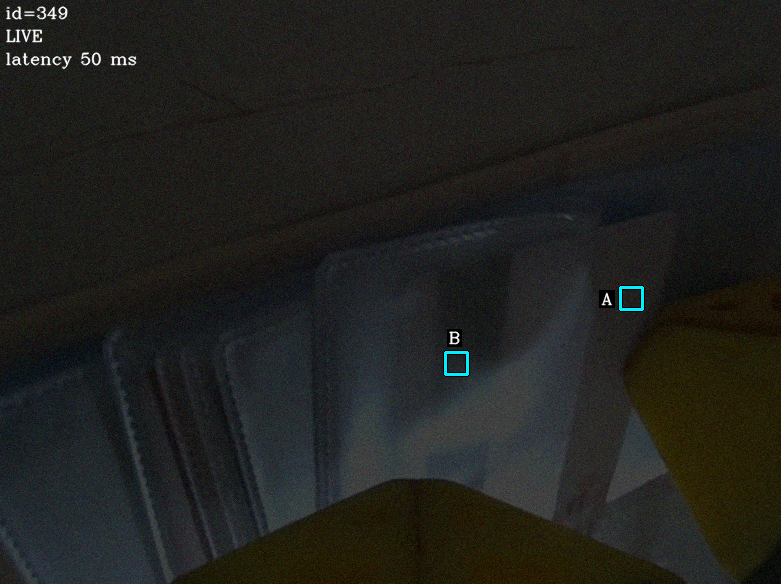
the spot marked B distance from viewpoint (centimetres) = 11.1
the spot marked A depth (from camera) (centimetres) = 12.5
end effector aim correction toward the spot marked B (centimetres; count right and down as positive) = [0.7, -0.9]
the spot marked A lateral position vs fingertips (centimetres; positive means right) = 4.0
